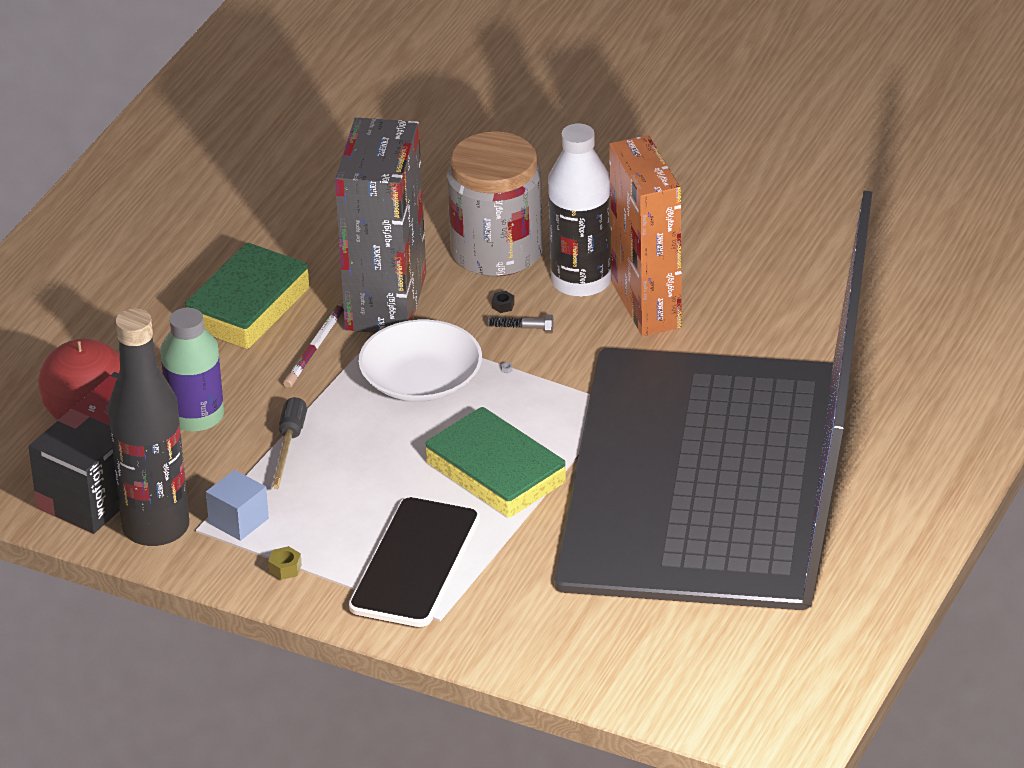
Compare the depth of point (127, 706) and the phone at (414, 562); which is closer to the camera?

The phone at (414, 562), I think.

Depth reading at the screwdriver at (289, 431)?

Its depth is about 3.81 meters.

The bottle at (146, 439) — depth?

Approximately 3.64 meters.

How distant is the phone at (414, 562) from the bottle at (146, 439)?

Roughly 0.26 meters in a straight line.

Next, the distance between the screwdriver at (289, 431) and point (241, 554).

Just about 0.15 meters.

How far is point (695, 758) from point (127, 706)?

Best guess: 1.43 meters.

